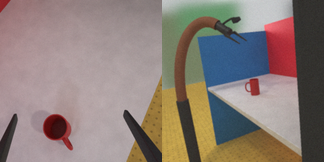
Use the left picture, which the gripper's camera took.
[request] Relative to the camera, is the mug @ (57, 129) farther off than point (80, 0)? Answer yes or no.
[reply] no
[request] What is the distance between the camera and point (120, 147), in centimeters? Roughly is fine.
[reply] 47 cm
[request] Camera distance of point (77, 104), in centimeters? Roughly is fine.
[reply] 51 cm
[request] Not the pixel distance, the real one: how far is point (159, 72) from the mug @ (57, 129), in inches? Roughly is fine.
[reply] 16 in
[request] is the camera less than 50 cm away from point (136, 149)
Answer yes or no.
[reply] no
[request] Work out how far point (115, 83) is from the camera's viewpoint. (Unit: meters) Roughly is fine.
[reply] 0.54 m
